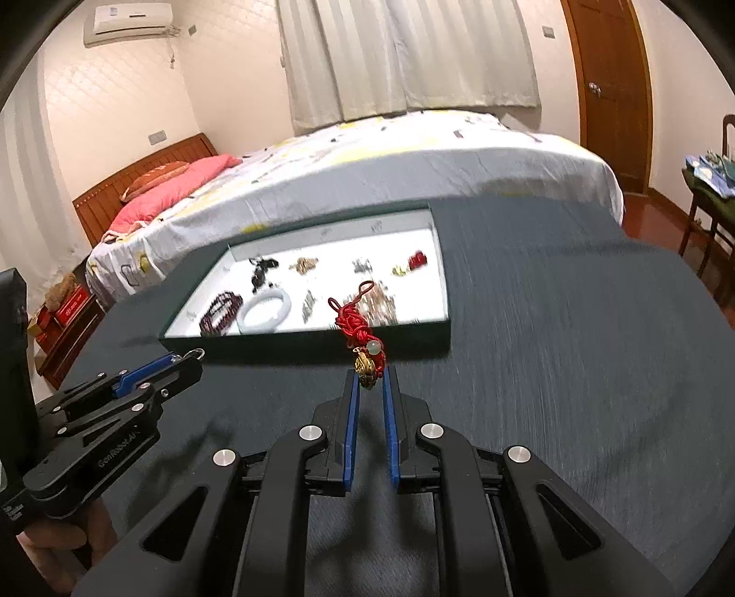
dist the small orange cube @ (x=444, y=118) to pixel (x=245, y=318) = no small orange cube in view
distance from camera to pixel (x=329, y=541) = 5.0 inches
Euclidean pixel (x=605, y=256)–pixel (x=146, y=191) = 68.9 inches
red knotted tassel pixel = (x=353, y=321)
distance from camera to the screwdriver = no screwdriver visible
